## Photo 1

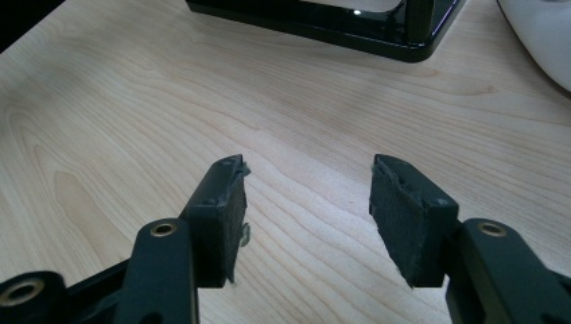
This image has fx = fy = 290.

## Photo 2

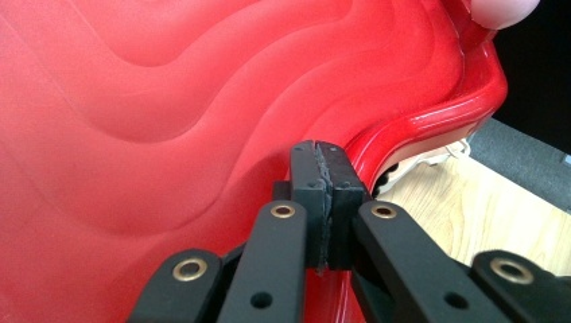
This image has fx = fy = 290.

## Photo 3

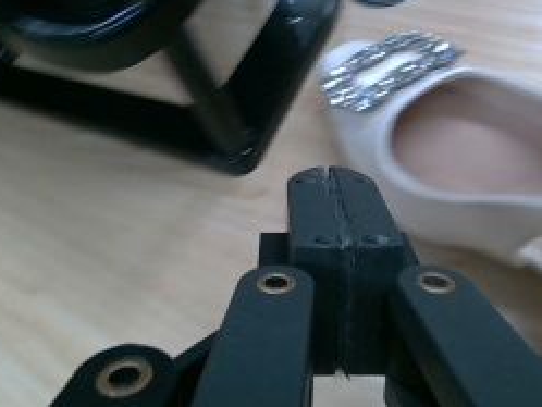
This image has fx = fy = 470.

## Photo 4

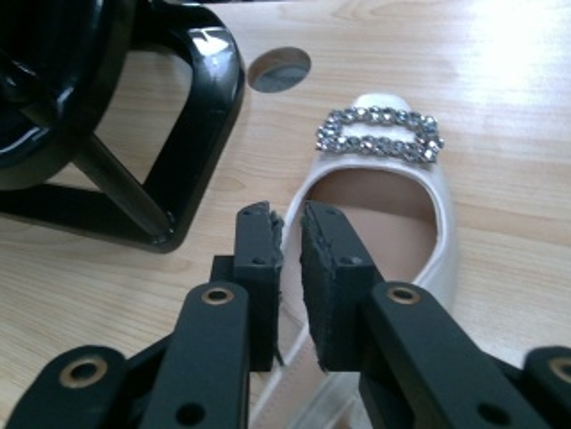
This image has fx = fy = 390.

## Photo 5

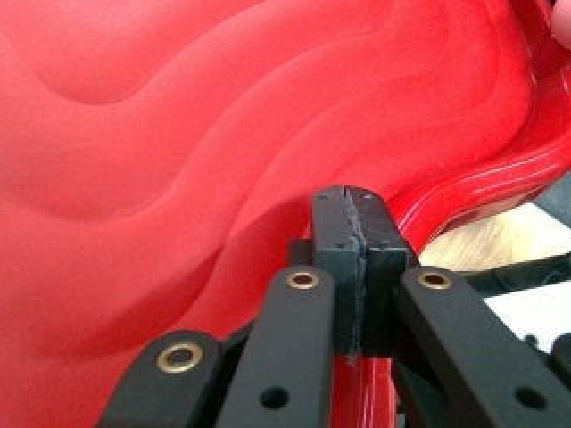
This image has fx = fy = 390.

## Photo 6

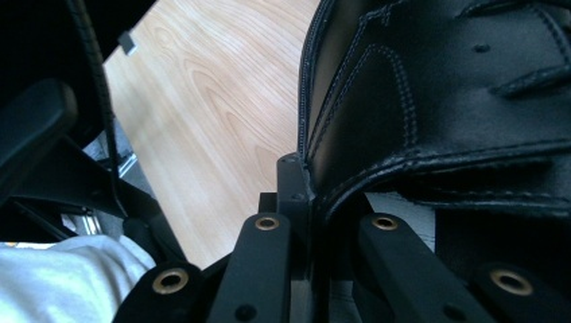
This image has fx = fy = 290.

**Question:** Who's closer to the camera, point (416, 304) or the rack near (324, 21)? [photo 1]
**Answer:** Point (416, 304).

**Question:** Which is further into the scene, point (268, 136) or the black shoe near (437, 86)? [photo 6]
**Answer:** Point (268, 136).

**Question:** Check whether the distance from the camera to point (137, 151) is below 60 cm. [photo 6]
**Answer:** Yes.

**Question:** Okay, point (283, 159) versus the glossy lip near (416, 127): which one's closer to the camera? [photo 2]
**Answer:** Point (283, 159).

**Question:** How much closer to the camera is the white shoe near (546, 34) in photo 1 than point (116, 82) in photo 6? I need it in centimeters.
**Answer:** 27.4 cm.

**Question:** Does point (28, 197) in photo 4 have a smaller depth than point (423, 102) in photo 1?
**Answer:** No.

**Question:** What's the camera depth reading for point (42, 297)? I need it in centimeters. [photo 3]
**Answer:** Around 24.6 cm.

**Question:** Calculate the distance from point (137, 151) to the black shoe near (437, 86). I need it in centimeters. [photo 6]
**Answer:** Around 36.7 cm.

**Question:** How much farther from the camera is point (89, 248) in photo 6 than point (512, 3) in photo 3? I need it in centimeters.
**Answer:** 9.4 cm.

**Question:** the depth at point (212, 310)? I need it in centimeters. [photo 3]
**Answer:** Around 21.6 cm.

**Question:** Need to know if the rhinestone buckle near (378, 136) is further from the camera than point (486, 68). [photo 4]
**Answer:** No.

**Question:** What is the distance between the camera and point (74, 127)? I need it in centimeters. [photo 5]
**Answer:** Around 9.0 cm.

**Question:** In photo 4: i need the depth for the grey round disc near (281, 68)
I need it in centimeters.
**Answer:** Around 30.3 cm.

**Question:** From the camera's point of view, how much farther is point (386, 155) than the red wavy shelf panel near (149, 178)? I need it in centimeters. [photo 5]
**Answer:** Around 3.3 cm.

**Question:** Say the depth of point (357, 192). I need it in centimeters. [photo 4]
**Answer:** Around 20.8 cm.

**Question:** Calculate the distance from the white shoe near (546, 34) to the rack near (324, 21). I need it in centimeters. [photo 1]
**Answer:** Around 14.2 cm.

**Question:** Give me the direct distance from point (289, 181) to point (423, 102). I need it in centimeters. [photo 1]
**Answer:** Around 10.0 cm.

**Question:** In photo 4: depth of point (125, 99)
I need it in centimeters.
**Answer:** Around 31.3 cm.

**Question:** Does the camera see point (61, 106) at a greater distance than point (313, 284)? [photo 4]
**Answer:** Yes.

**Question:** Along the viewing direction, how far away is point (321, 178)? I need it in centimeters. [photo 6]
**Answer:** Around 8.8 cm.

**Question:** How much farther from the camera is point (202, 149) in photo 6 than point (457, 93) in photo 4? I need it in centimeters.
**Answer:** 8.0 cm.

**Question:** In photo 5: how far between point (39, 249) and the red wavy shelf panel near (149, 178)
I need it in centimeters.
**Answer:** Around 2.7 cm.

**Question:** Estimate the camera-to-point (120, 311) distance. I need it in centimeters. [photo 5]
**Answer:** Around 9.0 cm.

